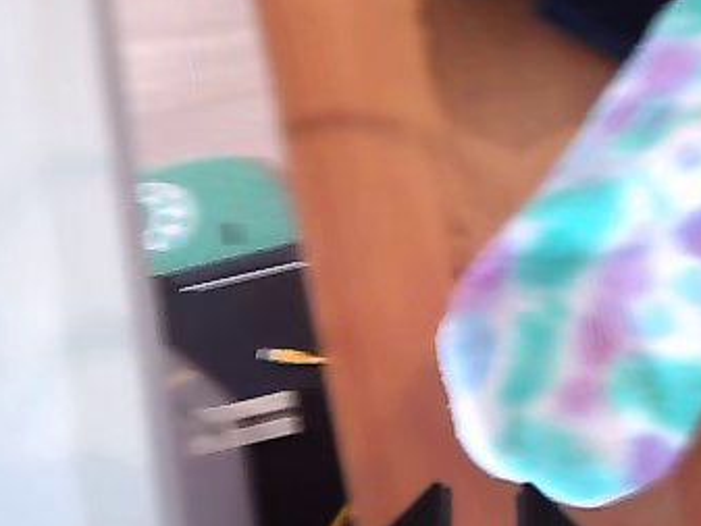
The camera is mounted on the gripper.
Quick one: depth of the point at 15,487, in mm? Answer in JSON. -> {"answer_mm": 251}
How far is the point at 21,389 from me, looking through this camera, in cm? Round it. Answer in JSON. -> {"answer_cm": 26}
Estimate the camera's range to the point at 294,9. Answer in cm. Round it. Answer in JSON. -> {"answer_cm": 29}
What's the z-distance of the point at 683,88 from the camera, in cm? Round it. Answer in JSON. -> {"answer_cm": 23}
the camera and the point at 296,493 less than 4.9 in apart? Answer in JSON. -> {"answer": false}
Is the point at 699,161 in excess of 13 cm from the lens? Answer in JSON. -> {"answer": true}
